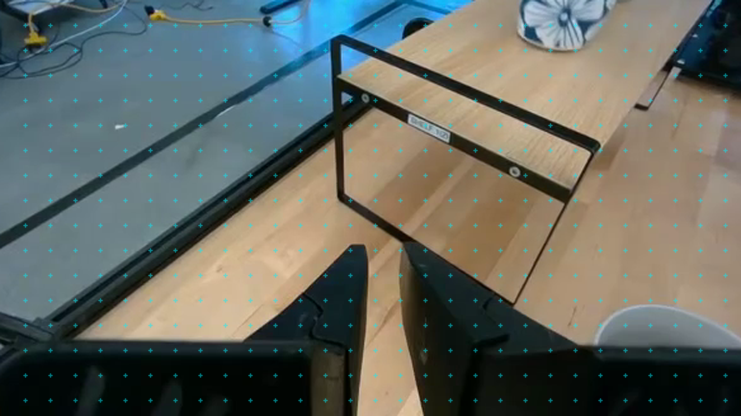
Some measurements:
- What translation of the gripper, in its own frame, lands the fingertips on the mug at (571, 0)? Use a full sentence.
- The gripper-frame move from the fingertips to the mug at (571, 0) is 17.7 cm right, 9.0 cm up and 28.1 cm forward.
